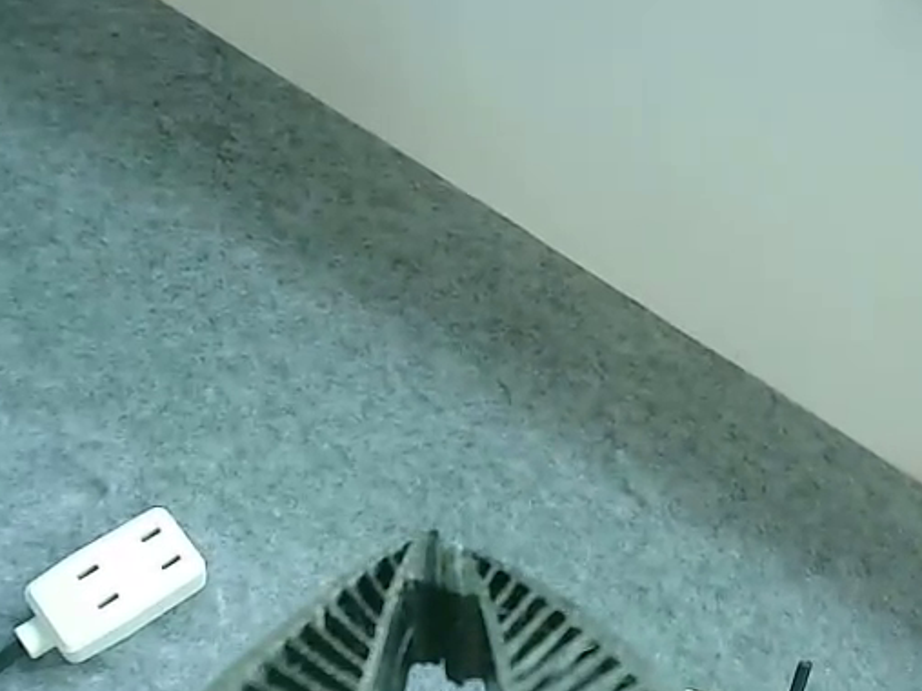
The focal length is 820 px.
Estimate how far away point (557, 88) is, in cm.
39.3
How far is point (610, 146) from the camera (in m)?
0.405
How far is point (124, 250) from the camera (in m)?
0.349
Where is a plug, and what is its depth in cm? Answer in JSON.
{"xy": [139, 570], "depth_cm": 27.0}
